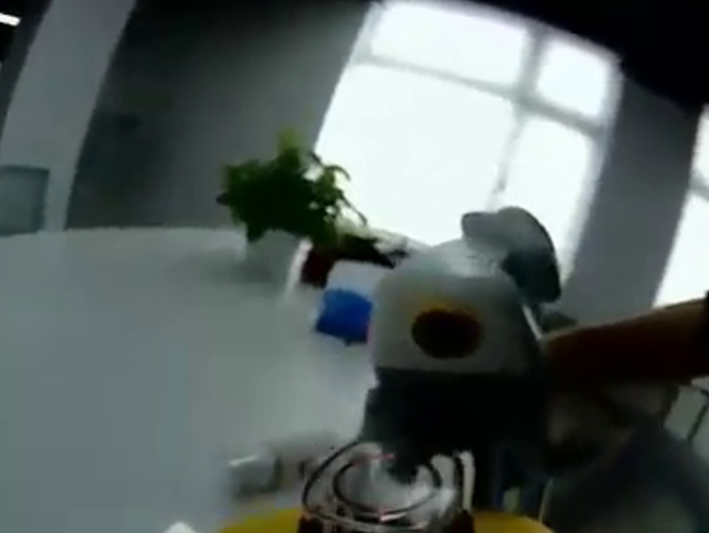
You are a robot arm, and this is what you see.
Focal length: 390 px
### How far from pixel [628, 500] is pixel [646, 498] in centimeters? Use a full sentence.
Taking depth into account, pixel [646, 498] and pixel [628, 500] are 1.7 centimeters apart.

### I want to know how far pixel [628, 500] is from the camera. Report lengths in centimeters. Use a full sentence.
Relative to the camera, pixel [628, 500] sits at a depth of 20.5 centimeters.

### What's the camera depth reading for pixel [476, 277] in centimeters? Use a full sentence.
Along the camera's viewing axis, pixel [476, 277] is 14.4 centimeters out.

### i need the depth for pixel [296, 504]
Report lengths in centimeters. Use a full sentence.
In this image, the depth of pixel [296, 504] is roughly 26.3 centimeters.

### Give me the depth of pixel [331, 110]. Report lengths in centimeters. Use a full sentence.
The range from the camera to pixel [331, 110] is 238.1 centimeters.

